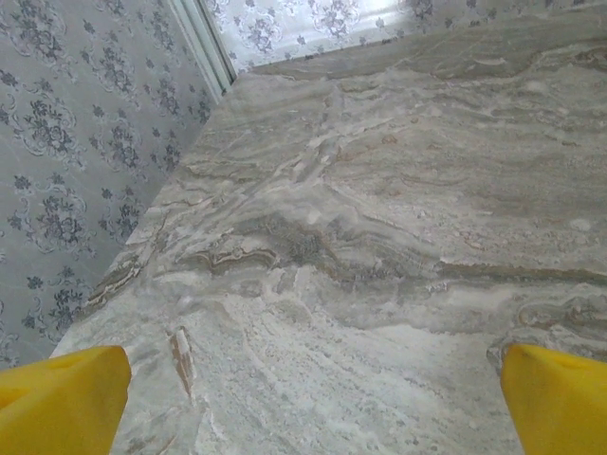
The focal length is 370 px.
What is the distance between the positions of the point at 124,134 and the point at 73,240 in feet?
0.45

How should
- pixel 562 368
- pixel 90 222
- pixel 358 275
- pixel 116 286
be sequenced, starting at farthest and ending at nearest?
pixel 90 222
pixel 116 286
pixel 358 275
pixel 562 368

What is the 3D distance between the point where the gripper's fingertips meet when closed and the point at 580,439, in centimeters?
5.5

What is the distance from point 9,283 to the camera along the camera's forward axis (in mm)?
300

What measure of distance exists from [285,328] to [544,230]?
0.17 meters

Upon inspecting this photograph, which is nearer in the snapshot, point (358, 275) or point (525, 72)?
point (358, 275)

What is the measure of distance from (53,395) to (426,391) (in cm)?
16.5

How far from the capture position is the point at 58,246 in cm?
34.2

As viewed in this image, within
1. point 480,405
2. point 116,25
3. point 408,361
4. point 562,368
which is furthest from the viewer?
point 116,25

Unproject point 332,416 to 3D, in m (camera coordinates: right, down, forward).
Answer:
(0.012, 0.096, 0.189)

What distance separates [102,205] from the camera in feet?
1.28

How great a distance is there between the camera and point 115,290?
30.0 cm

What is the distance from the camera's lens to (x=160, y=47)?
1.598 ft

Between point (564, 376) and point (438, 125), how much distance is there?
0.30 metres

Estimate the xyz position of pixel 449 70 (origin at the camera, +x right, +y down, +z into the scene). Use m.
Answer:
(0.151, -0.169, 0.396)

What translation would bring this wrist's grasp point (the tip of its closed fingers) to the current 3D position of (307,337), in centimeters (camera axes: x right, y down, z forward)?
(-0.2, 3.1, 13.1)

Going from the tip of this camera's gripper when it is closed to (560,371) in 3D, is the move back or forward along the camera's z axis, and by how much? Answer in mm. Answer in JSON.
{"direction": "back", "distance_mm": 20}

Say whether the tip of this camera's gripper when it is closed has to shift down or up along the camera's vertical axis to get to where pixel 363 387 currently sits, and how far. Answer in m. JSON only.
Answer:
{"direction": "down", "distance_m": 0.048}

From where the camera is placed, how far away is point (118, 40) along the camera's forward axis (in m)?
0.42

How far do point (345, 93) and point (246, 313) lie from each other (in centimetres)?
28.7

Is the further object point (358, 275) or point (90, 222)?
point (90, 222)

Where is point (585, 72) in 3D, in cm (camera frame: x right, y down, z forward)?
(24.7, -13.9, 32.7)

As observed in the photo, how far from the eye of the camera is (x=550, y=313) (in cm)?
19.4

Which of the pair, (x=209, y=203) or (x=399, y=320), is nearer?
(x=399, y=320)

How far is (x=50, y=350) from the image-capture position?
0.33 meters

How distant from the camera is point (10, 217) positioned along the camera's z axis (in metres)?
0.30
